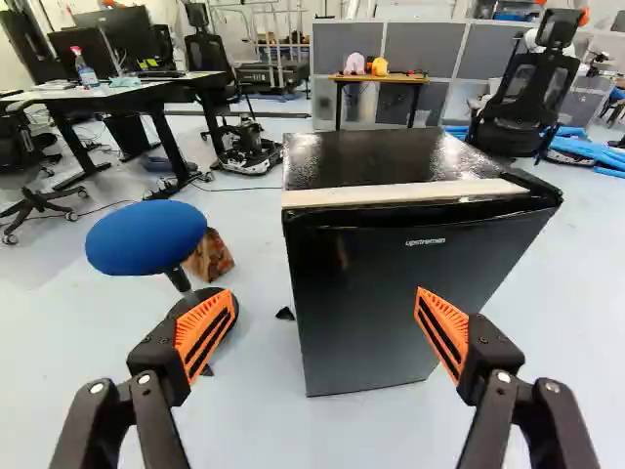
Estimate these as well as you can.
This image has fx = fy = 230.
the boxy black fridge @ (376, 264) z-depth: 40.9 centimeters
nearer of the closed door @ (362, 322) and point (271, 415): The closed door @ (362, 322)
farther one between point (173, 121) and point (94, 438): Point (173, 121)
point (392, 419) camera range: 79.3 centimeters
